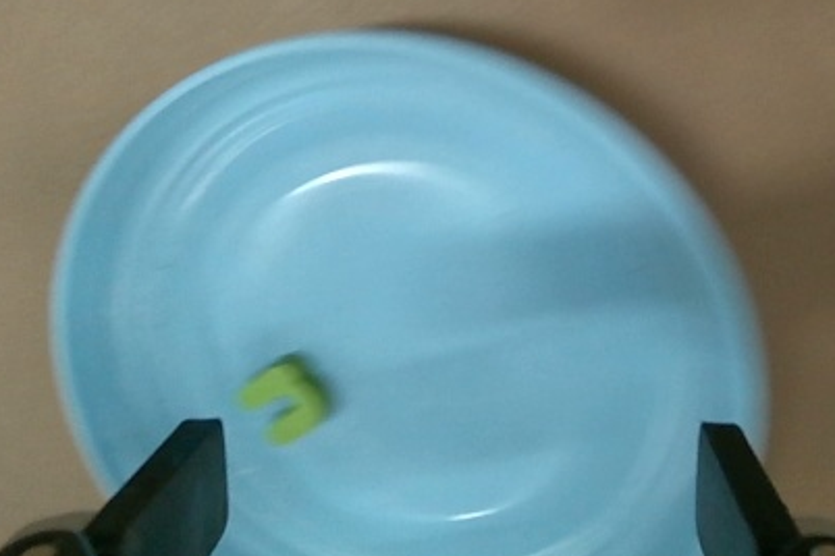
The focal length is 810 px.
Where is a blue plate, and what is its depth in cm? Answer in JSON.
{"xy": [406, 208], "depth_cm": 22.9}
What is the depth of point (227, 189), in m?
0.234
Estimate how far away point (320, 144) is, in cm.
22.6
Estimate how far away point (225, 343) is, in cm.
25.0
